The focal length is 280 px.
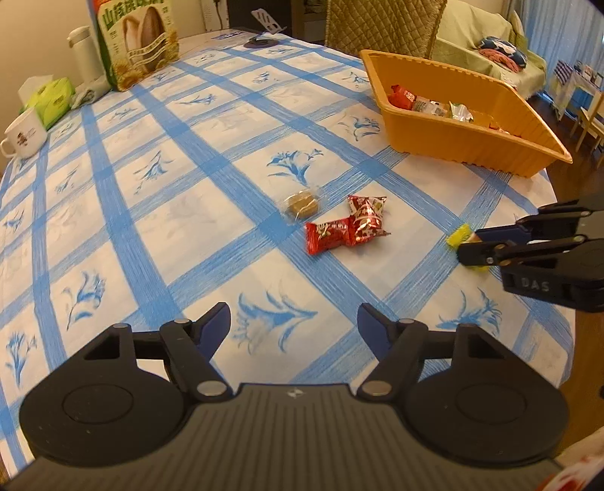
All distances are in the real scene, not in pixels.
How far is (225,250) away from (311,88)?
1.000 ft

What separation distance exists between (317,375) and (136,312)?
0.14 meters

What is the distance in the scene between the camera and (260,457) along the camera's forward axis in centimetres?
3.9

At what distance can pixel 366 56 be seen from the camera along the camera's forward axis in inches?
13.04

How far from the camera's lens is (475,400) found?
0.155 ft

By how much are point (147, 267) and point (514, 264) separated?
0.27 meters

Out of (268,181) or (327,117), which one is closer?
(268,181)

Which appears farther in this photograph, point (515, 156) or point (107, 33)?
point (107, 33)

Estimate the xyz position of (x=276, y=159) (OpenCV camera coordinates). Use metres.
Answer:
(-0.018, -0.083, 0.289)

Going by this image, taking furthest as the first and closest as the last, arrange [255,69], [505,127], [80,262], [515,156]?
[255,69]
[505,127]
[515,156]
[80,262]

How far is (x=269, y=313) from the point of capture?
0.633 ft

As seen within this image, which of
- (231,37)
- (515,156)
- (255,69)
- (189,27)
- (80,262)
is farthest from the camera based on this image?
(189,27)

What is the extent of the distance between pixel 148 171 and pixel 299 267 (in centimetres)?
21.6

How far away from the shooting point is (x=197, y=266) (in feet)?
0.71

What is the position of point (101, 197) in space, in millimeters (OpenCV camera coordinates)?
(-226, -48, 271)

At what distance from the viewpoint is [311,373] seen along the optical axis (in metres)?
0.17

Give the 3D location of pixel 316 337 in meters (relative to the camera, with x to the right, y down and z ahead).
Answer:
(0.015, 0.067, 0.182)

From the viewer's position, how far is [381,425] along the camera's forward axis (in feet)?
0.15

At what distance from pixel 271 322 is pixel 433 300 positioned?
0.12 meters

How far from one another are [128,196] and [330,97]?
30.3 centimetres

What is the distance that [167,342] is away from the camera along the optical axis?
0.260 ft

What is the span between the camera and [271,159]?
0.29 meters

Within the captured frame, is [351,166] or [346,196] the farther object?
[351,166]
